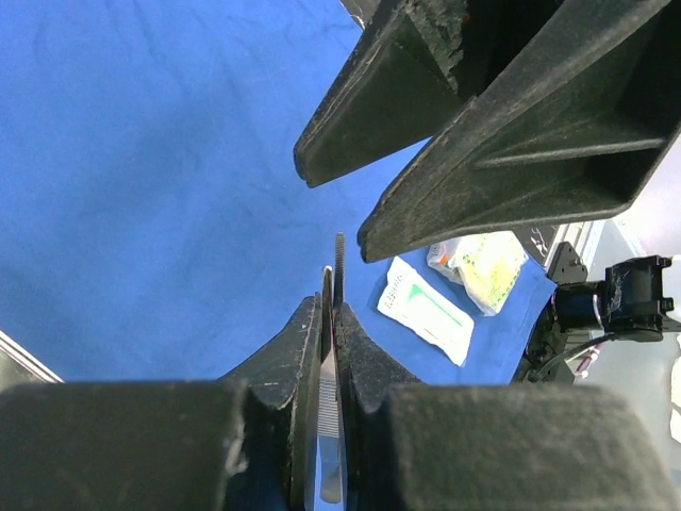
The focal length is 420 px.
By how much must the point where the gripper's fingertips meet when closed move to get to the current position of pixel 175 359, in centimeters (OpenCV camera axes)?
(-10.5, 4.9, 13.2)

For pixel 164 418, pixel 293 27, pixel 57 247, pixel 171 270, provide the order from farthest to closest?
1. pixel 293 27
2. pixel 171 270
3. pixel 57 247
4. pixel 164 418

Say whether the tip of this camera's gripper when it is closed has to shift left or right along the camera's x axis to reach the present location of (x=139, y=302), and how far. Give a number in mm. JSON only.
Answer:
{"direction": "left", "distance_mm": 126}

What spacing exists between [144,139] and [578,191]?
27.6 cm

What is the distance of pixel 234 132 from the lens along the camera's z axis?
0.33m

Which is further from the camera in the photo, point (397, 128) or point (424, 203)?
point (397, 128)

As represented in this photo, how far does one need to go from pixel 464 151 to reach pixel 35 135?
10.82 inches

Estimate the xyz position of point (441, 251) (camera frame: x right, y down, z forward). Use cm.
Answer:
(10.6, -0.6, 41.0)

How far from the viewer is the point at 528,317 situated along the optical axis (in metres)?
0.51

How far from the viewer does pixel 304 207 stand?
0.36 meters

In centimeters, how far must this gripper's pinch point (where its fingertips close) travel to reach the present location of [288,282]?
19.1

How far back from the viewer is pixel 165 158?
0.982 ft

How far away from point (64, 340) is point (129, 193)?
4.02 inches

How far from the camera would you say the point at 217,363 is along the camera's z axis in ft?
0.97

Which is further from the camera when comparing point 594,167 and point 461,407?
point 594,167

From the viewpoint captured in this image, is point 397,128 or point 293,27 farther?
point 293,27

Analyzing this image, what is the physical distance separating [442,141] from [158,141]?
0.26m

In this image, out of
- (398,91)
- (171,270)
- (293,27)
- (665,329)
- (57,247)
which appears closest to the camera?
(398,91)

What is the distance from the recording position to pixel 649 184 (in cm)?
67.5

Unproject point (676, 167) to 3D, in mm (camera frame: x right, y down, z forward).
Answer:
(532, -140, 638)

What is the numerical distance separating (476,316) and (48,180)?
0.40 meters

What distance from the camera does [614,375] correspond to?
2.021 feet

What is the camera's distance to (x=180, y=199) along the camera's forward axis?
11.83 inches

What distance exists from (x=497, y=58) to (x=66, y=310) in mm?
265

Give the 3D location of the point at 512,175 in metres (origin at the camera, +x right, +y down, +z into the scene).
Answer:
(0.049, -0.023, 0.114)

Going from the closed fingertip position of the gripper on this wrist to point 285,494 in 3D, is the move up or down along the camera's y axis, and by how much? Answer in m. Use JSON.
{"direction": "down", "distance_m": 0.017}

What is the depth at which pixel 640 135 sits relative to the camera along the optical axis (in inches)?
4.15
